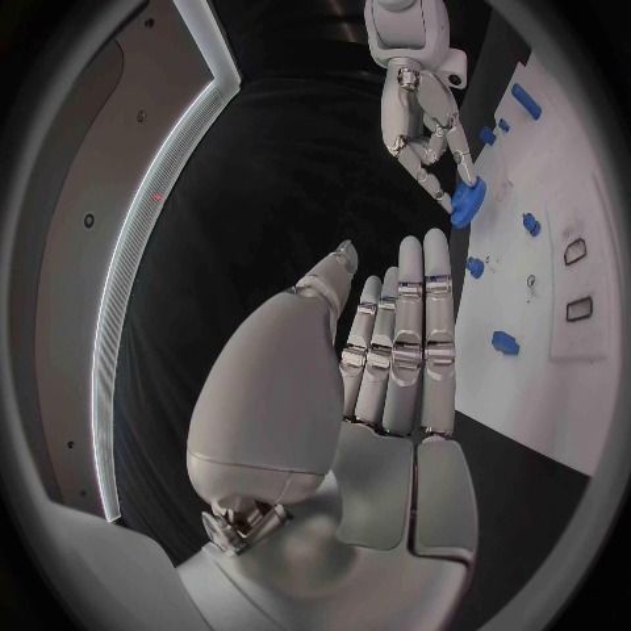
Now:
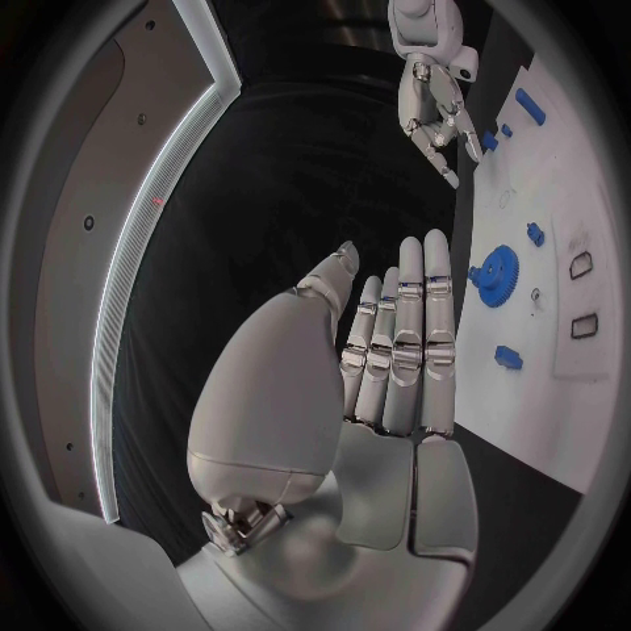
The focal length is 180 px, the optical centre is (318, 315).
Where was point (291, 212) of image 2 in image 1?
[291, 208]
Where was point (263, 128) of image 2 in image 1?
[263, 125]
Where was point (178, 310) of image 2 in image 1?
[178, 307]
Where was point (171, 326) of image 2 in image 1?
[172, 323]
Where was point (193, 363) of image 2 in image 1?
[194, 359]
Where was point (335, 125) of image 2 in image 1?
[335, 123]
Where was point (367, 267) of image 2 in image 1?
[367, 264]
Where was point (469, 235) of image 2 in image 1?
[467, 230]
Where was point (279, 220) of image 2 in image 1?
[279, 216]
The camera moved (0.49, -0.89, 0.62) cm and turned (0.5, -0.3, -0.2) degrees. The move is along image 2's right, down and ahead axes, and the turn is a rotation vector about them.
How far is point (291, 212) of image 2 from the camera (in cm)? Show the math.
Match in image 1: (291, 208)
Lens distortion: too large to triangulate
Depth by eye ≈ 62.6 cm
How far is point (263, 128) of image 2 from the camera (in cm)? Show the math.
Match in image 1: (263, 125)
Lens distortion: too large to triangulate
Depth by eye ≈ 74.4 cm
